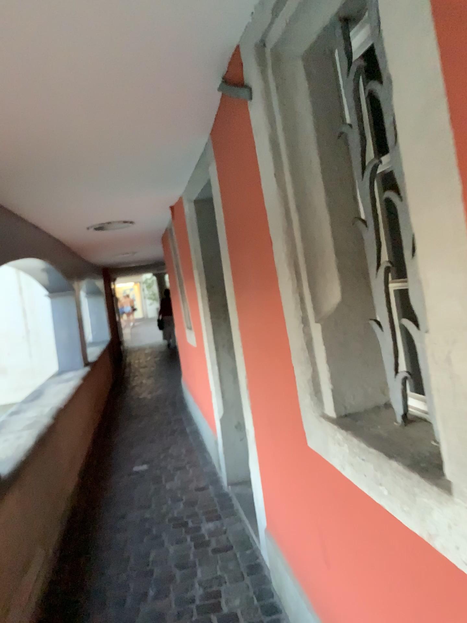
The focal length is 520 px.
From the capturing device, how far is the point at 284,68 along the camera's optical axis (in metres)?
1.31

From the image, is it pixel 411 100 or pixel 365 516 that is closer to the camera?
pixel 411 100

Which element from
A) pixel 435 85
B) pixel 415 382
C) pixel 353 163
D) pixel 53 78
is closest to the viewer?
pixel 435 85

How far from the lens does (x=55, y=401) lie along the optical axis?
3928 millimetres

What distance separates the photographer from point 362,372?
1.33 meters

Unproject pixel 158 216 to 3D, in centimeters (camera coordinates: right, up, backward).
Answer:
(-60, 72, -426)

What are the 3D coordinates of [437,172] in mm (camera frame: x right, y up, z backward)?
(274, 176, -698)

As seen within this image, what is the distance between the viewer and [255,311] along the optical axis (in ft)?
6.11

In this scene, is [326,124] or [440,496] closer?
[440,496]

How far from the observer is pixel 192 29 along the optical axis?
1.33 metres

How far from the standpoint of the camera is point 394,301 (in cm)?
115

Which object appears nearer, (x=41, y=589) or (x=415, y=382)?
(x=415, y=382)

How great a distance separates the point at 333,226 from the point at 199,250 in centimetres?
209

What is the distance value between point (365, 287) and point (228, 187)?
2.33ft

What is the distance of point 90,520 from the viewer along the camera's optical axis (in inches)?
126

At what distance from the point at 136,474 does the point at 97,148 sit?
2.54 metres

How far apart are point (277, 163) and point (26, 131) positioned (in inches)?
39.8

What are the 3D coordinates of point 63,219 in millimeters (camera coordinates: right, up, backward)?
(-1225, 620, -3787)

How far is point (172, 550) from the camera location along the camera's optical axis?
2.71m

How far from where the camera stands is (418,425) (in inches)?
45.7

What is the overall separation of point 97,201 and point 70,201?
0.18 metres

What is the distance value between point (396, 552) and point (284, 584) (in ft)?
4.26

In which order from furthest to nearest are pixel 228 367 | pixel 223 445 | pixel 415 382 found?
1. pixel 223 445
2. pixel 228 367
3. pixel 415 382
